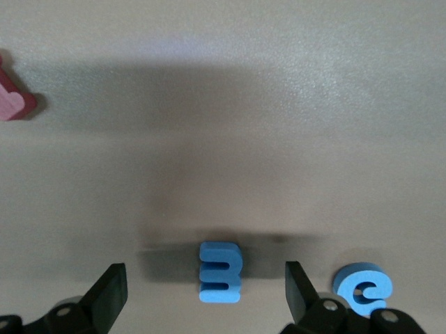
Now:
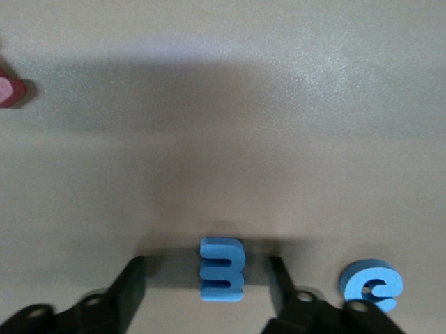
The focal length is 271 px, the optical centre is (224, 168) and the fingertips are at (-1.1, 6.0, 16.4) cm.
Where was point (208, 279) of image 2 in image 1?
[207, 281]
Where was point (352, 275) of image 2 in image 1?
[344, 278]
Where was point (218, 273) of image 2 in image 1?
[216, 276]
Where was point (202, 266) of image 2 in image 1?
[201, 269]
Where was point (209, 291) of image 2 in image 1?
[208, 293]
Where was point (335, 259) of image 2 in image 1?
[328, 263]
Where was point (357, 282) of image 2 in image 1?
[348, 284]
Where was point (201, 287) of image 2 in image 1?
[200, 289]
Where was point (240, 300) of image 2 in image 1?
[237, 302]
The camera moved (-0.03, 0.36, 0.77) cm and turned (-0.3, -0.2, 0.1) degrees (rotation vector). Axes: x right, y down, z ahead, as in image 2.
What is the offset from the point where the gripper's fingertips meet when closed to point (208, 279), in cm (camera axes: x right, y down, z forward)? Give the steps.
In image 1: (207, 281)
Lens distortion: small
Without the rotation = (207, 281) rotated by (0.3, 0.2, -0.1) degrees = (208, 279)
Disparity in x = 208 - 208 = 0 px, too small to triangulate
Depth: about 14.5 cm
Right of the camera = (x - centre x) * depth / focal length = (208 - 224) * 14.5 / 271 = -0.9 cm
Down from the camera = (y - centre y) * depth / focal length = (279 - 168) * 14.5 / 271 = 5.9 cm
Offset = (right, down, depth) - fingertips = (-0.9, 5.9, 14.5) - (-1.1, 6.0, 16.4) = (0.2, -0.1, -1.9) cm
Is that point where the fingertips would close? yes
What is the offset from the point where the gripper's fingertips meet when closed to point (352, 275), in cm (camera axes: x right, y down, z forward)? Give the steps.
In image 1: (344, 278)
Lens distortion: small
Without the rotation = (344, 278) rotated by (0.3, 0.2, -0.1) degrees = (345, 276)
Disparity in x = 345 - 352 = -7 px, too small to triangulate
Depth: about 14.5 cm
Right of the camera: about 6.9 cm
Down from the camera: about 5.9 cm
Offset = (right, down, depth) - fingertips = (6.9, 5.9, 14.5) - (-1.1, 6.0, 16.4) = (8.0, -0.1, -1.9) cm
Is that point where the fingertips would close? no
